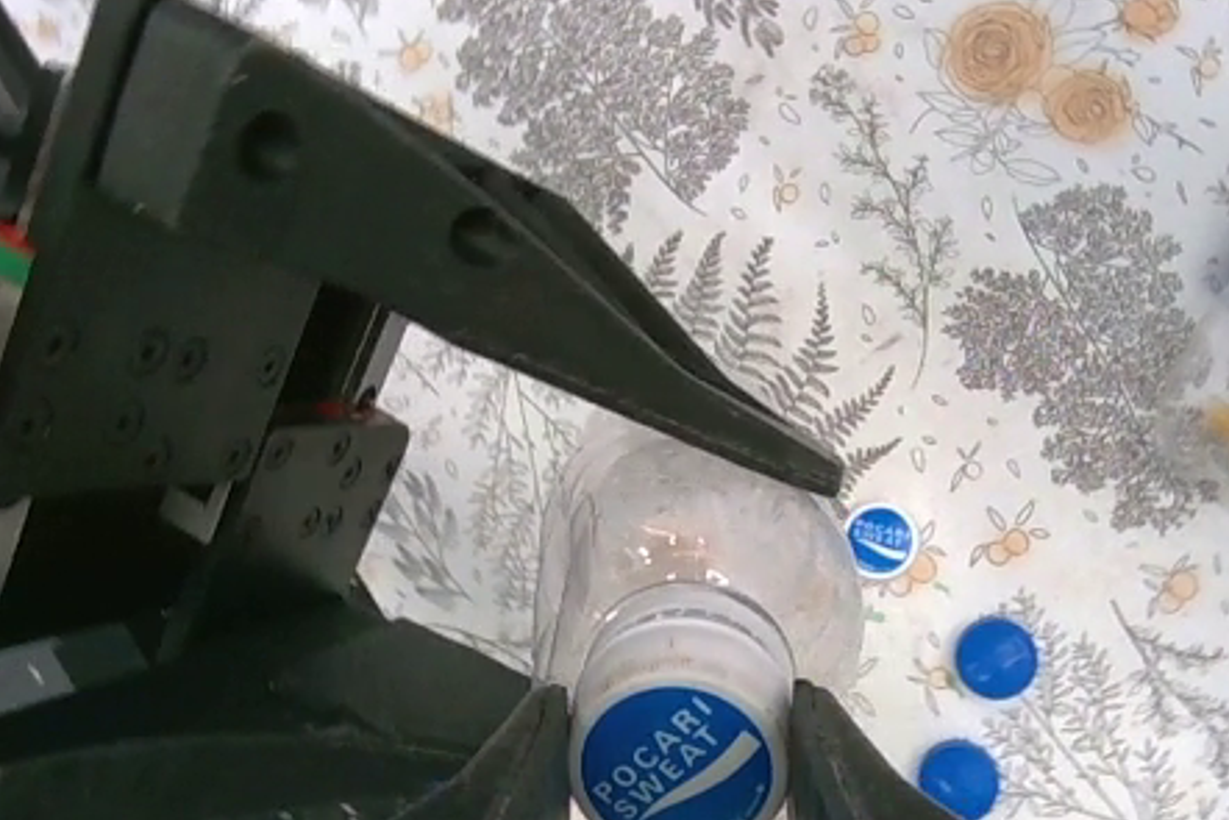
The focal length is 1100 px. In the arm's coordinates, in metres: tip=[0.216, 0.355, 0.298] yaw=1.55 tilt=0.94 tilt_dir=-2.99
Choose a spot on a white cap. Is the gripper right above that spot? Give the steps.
White cap: at (685, 685)
Going straight down, the gripper lands at: (686, 711)
Offset right in the picture ≈ 0.003 m
Offset up in the picture ≈ 0.004 m
Picture right, in the arm's axes = (cos(yaw), sin(yaw)) = (cos(1.55), sin(1.55)) = (0.021, 1.000)
Picture up, in the arm's axes = (-sin(yaw), cos(yaw)) = (-1.000, 0.021)
Move = offset right × picture right + offset up × picture up = 0.003 × (0.021, 1.000) + 0.004 × (-1.000, 0.021) = (-0.004, 0.003) m
New position = tip + move = (0.216, 0.355) + (-0.004, 0.003) = (0.212, 0.358) m
Length of the move = √((-0.004)² + 0.003²) = 0.005 m
Lined up (within 0.02 m)? 0.005 < 0.02, so yes
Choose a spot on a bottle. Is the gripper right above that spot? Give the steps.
Bottle: at (699, 587)
Going straight down, the gripper lands at: (686, 711)
Offset right in the picture ≈ 0.000 m
Offset up in the picture ≈ 0.017 m
Picture right, in the arm's axes = (cos(yaw), sin(yaw)) = (cos(1.55), sin(1.55)) = (0.021, 1.000)
Picture up, in the arm's axes = (-sin(yaw), cos(yaw)) = (-1.000, 0.021)
Move = offset right × picture right + offset up × picture up = 0.000 × (0.021, 1.000) + 0.017 × (-1.000, 0.021) = (-0.017, 0.000) m
New position = tip + move = (0.216, 0.355) + (-0.017, 0.000) = (0.199, 0.355) m
Length of the move = √((-0.017)² + 0.000²) = 0.017 m
Lined up (within 0.02 m)? 0.017 < 0.02, so yes
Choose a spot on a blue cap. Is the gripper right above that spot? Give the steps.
Blue cap: at (994, 654)
Going straight down, the gripper lands at: (686, 711)
Offset right in the picture ≈ 0.047 m
Offset up in the picture ≈ 0.000 m
Picture right, in the arm's axes = (cos(yaw), sin(yaw)) = (cos(1.55), sin(1.55)) = (0.021, 1.000)
Picture up, in the arm's axes = (-sin(yaw), cos(yaw)) = (-1.000, 0.021)
Move = offset right × picture right + offset up × picture up = 0.047 × (0.021, 1.000) + 0.000 × (-1.000, 0.021) = (0.001, 0.047) m
New position = tip + move = (0.216, 0.355) + (0.001, 0.047) = (0.217, 0.402) m
Length of the move = √(0.001² + 0.047²) = 0.047 m
Lined up (within 0.02 m)? 0.047 ≥ 0.02, so no
